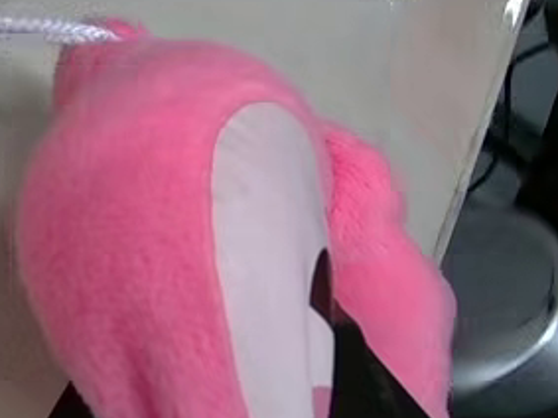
the spot at pixel [127, 241] depth (from camera) ... 5.9 cm
the spot at pixel [418, 290] vs the spot at pixel [306, 22] nearer ... The spot at pixel [418, 290]
measured distance the spot at pixel [418, 290] to the spot at pixel [93, 56] ... 5.0 cm
camera-to-spot at pixel [480, 79] distance ... 17.0 cm
